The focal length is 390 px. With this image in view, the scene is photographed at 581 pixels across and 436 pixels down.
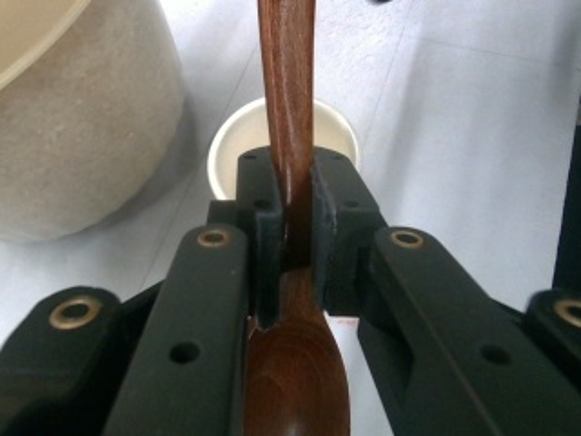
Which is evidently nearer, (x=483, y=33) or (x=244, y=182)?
(x=244, y=182)

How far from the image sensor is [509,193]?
220 mm

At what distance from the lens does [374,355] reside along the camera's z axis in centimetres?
7.4

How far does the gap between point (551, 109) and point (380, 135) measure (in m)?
0.097

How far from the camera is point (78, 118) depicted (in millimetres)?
150

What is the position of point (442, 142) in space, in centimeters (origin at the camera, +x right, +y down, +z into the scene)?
(8.7, -4.3, 23.3)

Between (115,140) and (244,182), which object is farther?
(115,140)

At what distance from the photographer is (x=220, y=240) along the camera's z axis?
7.0cm

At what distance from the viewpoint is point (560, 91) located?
240 mm

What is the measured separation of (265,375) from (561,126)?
0.230 m

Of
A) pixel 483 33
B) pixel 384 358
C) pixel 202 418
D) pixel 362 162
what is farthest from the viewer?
pixel 483 33

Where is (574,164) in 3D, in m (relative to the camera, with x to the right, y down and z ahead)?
(0.218, -0.041, 0.319)

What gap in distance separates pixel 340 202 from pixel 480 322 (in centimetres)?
3.1

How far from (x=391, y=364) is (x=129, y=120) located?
0.157m

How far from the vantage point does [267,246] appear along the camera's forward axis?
3.00 inches

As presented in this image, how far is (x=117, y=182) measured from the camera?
0.631 ft

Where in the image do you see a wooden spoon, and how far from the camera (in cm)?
[289, 109], 8.5 cm

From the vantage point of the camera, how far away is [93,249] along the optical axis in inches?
8.83
